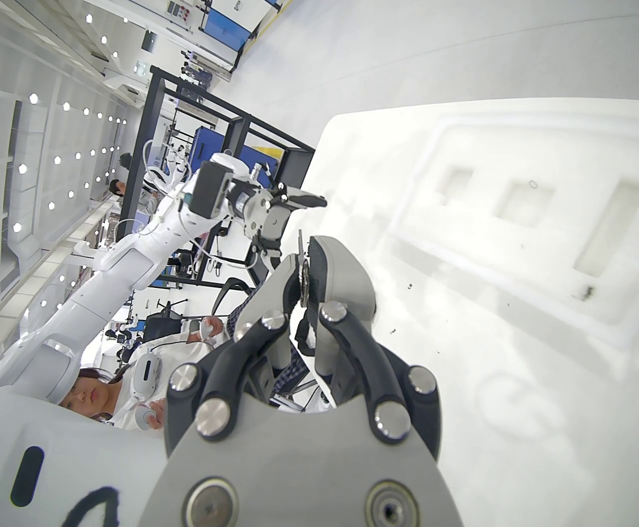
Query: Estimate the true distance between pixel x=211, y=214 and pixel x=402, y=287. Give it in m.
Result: They're about 0.319 meters apart.
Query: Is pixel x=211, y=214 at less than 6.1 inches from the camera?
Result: no
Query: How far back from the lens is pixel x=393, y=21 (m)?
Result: Around 1.421 meters.
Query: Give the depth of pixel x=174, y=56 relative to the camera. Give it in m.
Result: About 4.466 meters.
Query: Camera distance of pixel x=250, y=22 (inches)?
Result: 144.8 inches or so.
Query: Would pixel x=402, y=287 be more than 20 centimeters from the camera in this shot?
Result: yes
